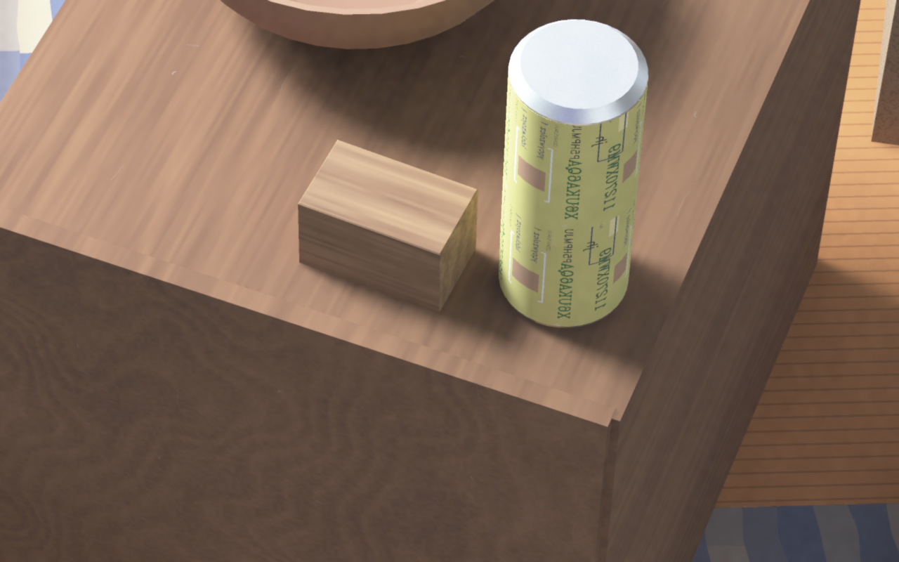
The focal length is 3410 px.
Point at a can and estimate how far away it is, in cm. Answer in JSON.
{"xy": [571, 171], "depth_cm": 130.3}
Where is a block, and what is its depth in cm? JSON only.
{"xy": [388, 225], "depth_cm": 136.7}
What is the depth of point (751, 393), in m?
1.73
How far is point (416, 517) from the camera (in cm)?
145.7
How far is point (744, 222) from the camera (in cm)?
151.8
